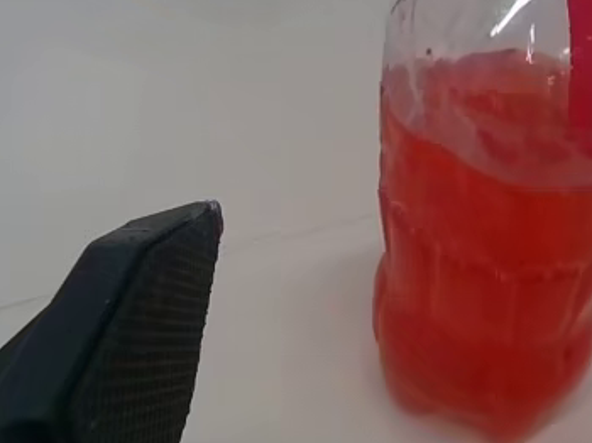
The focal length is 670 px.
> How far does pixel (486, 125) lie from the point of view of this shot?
It's 0.121 m away.
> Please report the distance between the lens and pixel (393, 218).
Its depth is about 0.153 m.
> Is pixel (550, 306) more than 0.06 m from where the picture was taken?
yes
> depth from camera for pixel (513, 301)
Estimated at 0.146 m.
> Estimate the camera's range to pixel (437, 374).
Looks like 0.170 m.
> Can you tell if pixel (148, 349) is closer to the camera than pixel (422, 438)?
yes
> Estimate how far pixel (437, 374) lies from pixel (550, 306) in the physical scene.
About 0.036 m apart.
